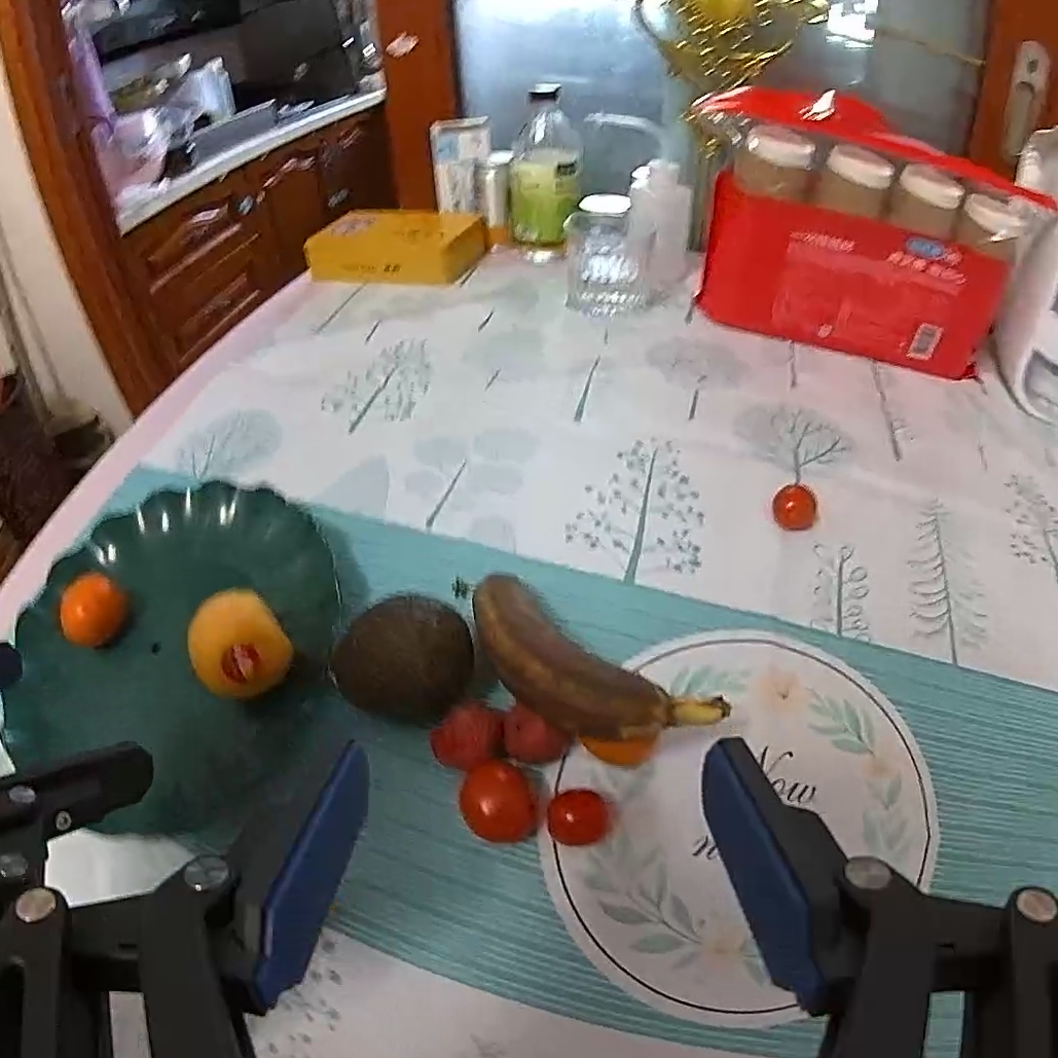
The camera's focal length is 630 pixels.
> Could the robot's hand less easily wrap fully around the avocado at pixel (x=404, y=661) than around the tomato at pixel (x=495, y=796)?
yes
> Quick one: tapping the tomato at pixel (x=495, y=796) to move it farther from the larger orange at pixel (x=89, y=605). left or right side, as seen in the image?
left
> Rotate the picture so its right edge becomes the top. Is the larger orange at pixel (x=89, y=605) now above or below the tomato at pixel (x=495, y=796)?
below
